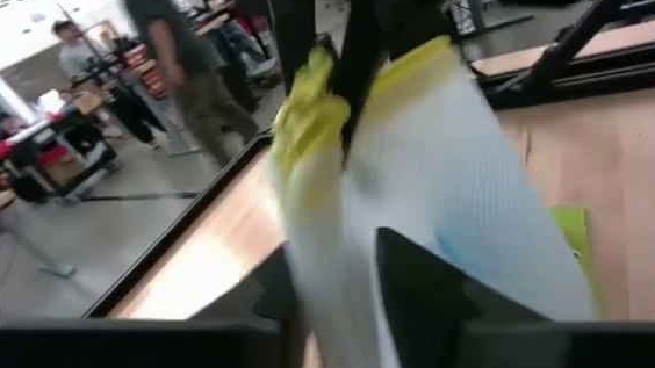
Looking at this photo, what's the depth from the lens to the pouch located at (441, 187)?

Approximately 0.5 ft

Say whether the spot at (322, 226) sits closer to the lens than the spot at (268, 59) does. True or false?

True

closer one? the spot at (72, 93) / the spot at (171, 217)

The spot at (171, 217)

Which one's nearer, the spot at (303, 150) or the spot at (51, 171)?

The spot at (303, 150)

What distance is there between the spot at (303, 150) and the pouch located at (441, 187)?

Approximately 0.2 ft

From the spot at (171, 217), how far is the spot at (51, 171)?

Approximately 6.5 ft

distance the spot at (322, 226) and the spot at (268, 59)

Approximately 14.3 ft

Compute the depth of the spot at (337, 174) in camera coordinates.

Approximately 0.3 ft

